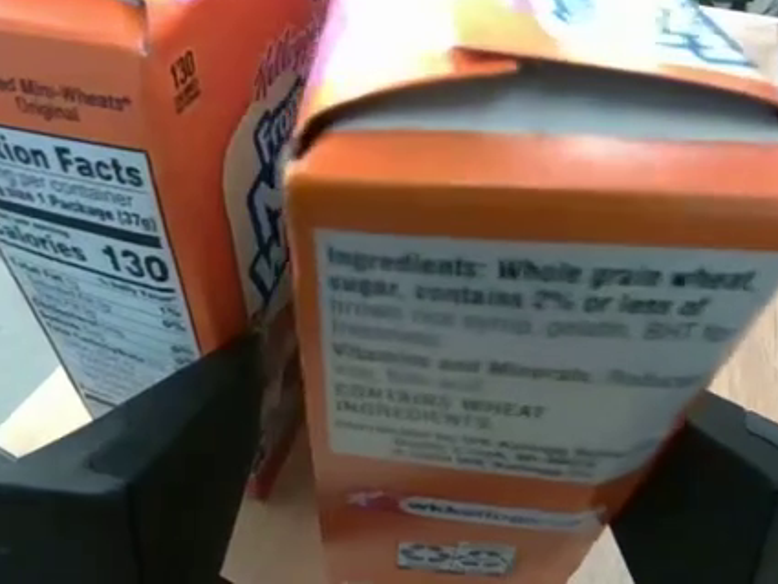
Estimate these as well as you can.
**Which side of the orange box at pixel (x=564, y=200) is the carton at pixel (x=99, y=46) on in the image, left or right?**
Left

**For the gripper to reach the orange box at pixel (x=564, y=200), is the correct image-space direction down or up?**
Up

**To get the carton at pixel (x=99, y=46) to the orange box at pixel (x=564, y=200), which way does it have to go in the frame: down or up?**
Down

